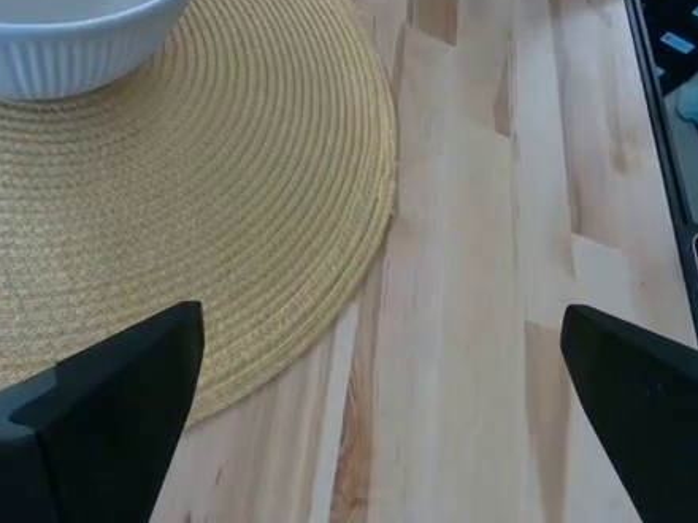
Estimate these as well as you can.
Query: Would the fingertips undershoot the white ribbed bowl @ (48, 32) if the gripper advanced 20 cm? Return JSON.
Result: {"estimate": false}
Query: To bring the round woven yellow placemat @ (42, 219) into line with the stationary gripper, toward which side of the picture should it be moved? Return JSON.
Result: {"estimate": "right"}
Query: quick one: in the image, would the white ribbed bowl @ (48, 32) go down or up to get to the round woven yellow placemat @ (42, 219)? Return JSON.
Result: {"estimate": "down"}
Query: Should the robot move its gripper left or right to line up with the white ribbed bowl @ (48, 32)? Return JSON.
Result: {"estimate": "left"}
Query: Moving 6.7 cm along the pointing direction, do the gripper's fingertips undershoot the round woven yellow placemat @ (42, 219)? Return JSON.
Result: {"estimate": true}
